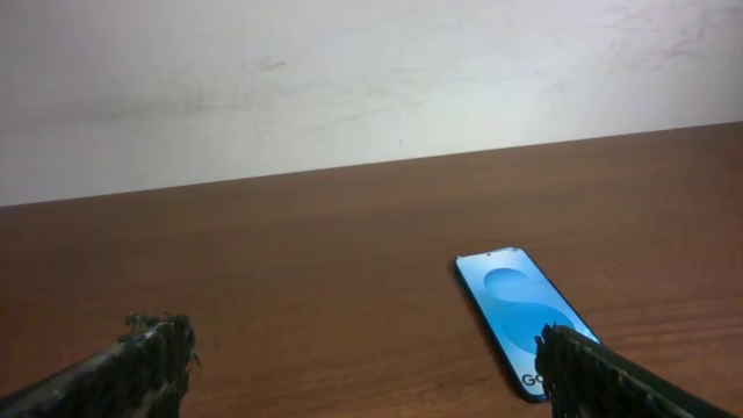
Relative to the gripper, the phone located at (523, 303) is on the right.
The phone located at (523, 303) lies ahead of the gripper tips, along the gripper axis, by 186 mm.
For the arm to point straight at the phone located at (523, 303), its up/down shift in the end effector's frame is 144 mm down.
